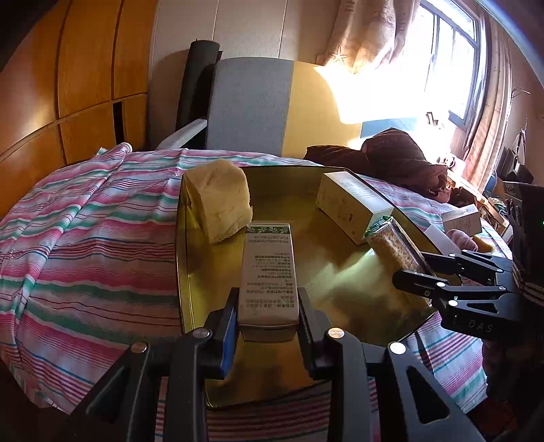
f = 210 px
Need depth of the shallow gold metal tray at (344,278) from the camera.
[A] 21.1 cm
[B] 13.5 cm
[A]
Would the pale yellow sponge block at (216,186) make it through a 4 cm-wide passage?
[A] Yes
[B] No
[B]
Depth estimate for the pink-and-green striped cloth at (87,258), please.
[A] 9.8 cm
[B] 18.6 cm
[B]
